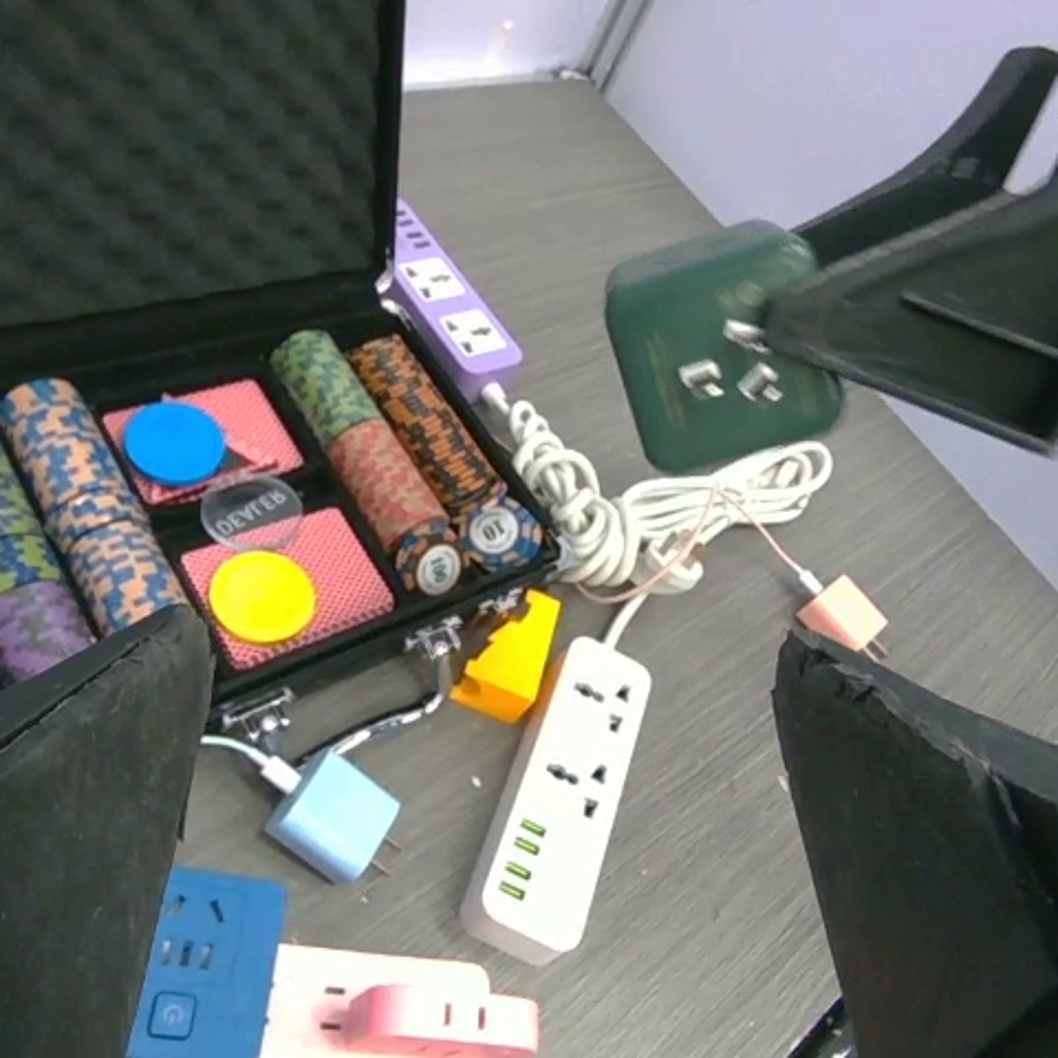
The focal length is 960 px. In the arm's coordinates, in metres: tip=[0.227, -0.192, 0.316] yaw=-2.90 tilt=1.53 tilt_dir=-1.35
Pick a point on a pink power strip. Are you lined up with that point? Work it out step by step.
Pink power strip: at (360, 1003)
Spot straight below the gripper: (266, 969)
Gap right in the picture ≈ 0.037 m
Gap up in the picture ≈ -0.003 m
Picture right, in the arm's axes = (cos(yaw), sin(yaw)) = (cos(-2.90), sin(-2.90)) = (-0.971, -0.239)
Picture up, in the arm's axes = (-sin(yaw), cos(yaw)) = (0.239, -0.971)
Move = gap right × picture right + gap up × picture up = 0.037 × (-0.971, -0.239) + (-0.003) × (0.239, -0.971) = (-0.037, -0.006) m
New position = tip + move = (0.227, -0.192) + (-0.037, -0.006) = (0.190, -0.198) m
Length of the move = √((-0.037)² + (-0.006)²) = 0.037 m
Lined up (within 0.02 m)? 0.037 ≥ 0.02, so no
